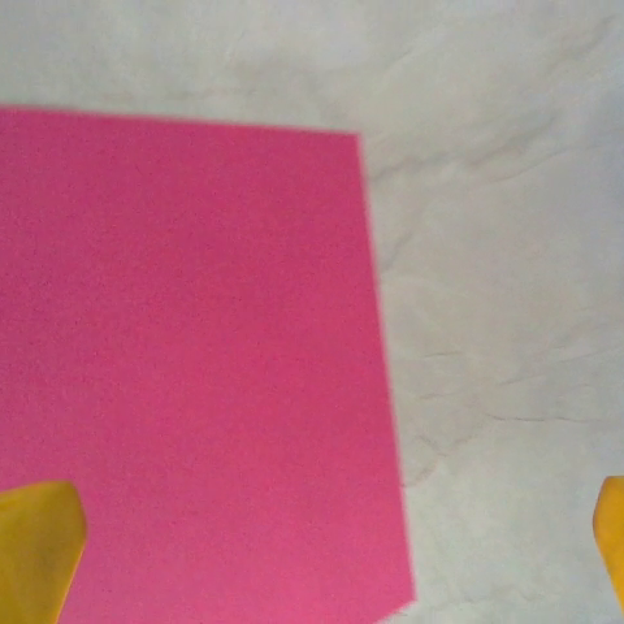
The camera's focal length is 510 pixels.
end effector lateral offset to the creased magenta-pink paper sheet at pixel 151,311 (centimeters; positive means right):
-5.4
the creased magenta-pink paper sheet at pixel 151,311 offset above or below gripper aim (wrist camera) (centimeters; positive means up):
+0.7
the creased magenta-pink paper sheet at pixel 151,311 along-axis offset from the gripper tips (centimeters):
6.7
